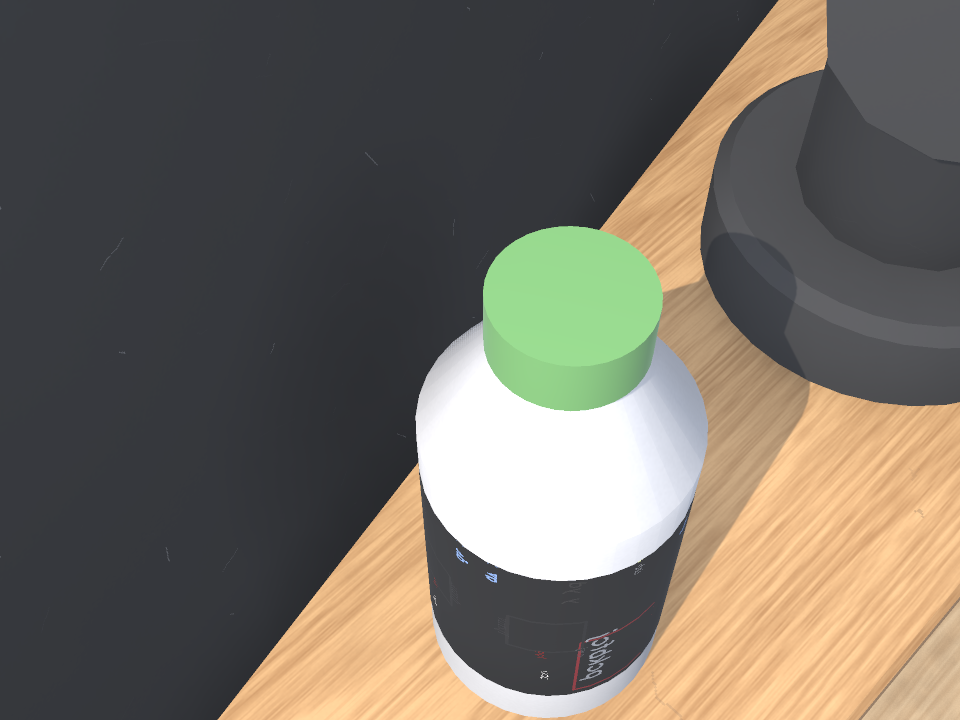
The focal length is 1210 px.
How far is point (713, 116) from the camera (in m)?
0.407
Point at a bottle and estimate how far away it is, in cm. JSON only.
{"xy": [557, 475], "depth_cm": 21.0}
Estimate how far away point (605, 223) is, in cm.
37.9
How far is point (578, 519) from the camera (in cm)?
21.4
